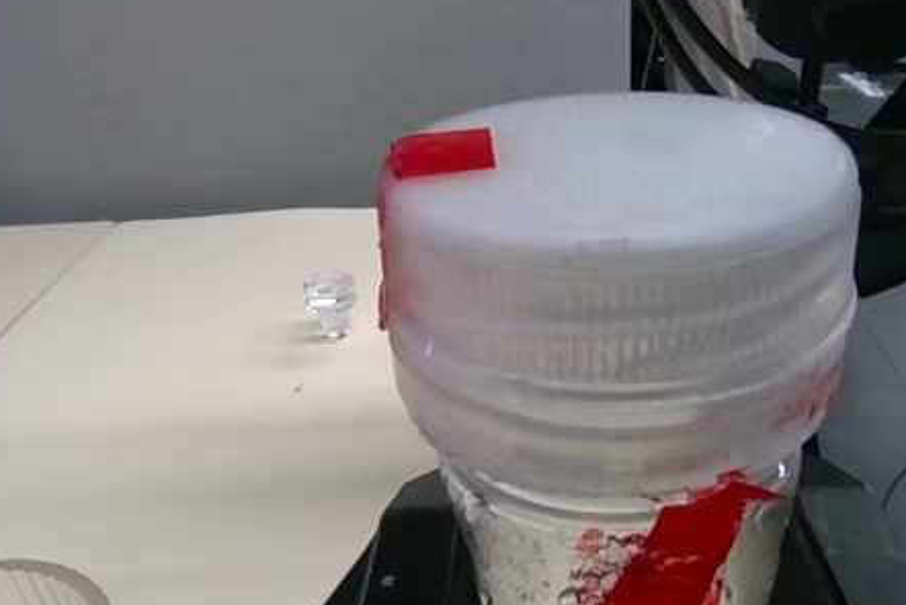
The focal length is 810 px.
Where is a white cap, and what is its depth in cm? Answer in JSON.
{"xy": [648, 251], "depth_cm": 5.4}
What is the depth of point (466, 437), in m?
0.063
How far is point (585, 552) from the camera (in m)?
0.065
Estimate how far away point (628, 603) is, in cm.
6.7
